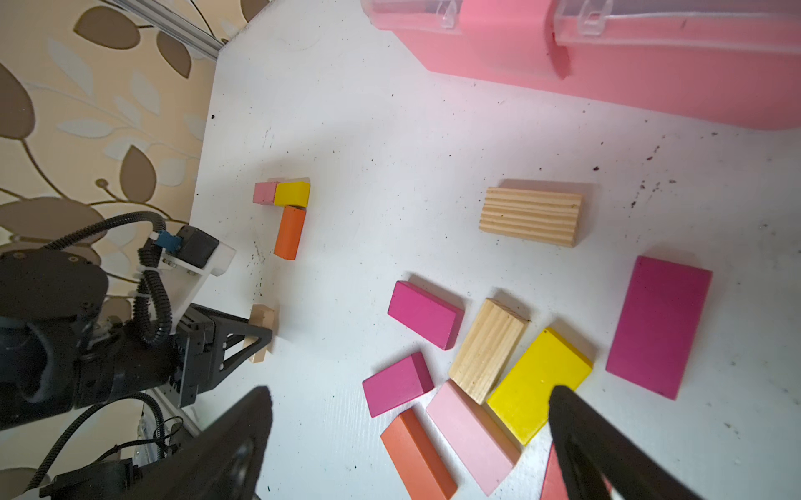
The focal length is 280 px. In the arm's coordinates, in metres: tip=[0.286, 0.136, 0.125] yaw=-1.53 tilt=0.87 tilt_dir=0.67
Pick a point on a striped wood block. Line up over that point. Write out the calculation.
Striped wood block: pixel (531, 216)
Spot straight below the gripper: (501, 360)
Gap right in the picture ≈ 0.024 m
Gap up in the picture ≈ 0.085 m
Picture right, in the arm's axes = (cos(yaw), sin(yaw)) = (cos(-1.53), sin(-1.53)) = (0.041, -0.999)
Picture up, in the arm's axes = (-sin(yaw), cos(yaw)) = (0.999, 0.041)
Move = gap right × picture right + gap up × picture up = 0.024 × (0.041, -0.999) + 0.085 × (0.999, 0.041) = (0.086, -0.020) m
Goal = tip + move = (0.286, 0.136) + (0.086, -0.020) = (0.372, 0.116) m
Length of the move = √(0.086² + (-0.020)²) = 0.088 m
Lined up before moving (within 0.02 m)? 0.088 ≥ 0.02, so no
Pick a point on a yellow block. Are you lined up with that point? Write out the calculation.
Yellow block: pixel (293, 193)
Spot straight below the gripper: (501, 360)
Gap right in the picture ≈ -0.247 m
Gap up in the picture ≈ 0.161 m
Picture right, in the arm's axes = (cos(yaw), sin(yaw)) = (cos(-1.53), sin(-1.53)) = (0.041, -0.999)
Picture up, in the arm's axes = (-sin(yaw), cos(yaw)) = (0.999, 0.041)
Move = gap right × picture right + gap up × picture up = -0.247 × (0.041, -0.999) + 0.161 × (0.999, 0.041) = (0.151, 0.253) m
Goal = tip + move = (0.286, 0.136) + (0.151, 0.253) = (0.437, 0.389) m
Length of the move = √(0.151² + 0.253²) = 0.295 m
Lined up (within 0.02 m)? 0.295 ≥ 0.02, so no
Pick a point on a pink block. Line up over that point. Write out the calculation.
Pink block: pixel (265, 193)
Spot straight below the gripper: (501, 360)
Gap right in the picture ≈ -0.317 m
Gap up in the picture ≈ 0.177 m
Picture right, in the arm's axes = (cos(yaw), sin(yaw)) = (cos(-1.53), sin(-1.53)) = (0.041, -0.999)
Picture up, in the arm's axes = (-sin(yaw), cos(yaw)) = (0.999, 0.041)
Move = gap right × picture right + gap up × picture up = -0.317 × (0.041, -0.999) + 0.177 × (0.999, 0.041) = (0.164, 0.324) m
Goal = tip + move = (0.286, 0.136) + (0.164, 0.324) = (0.450, 0.460) m
Length of the move = √(0.164² + 0.324²) = 0.363 m
Lined up before moving (within 0.02 m)? 0.363 ≥ 0.02, so no
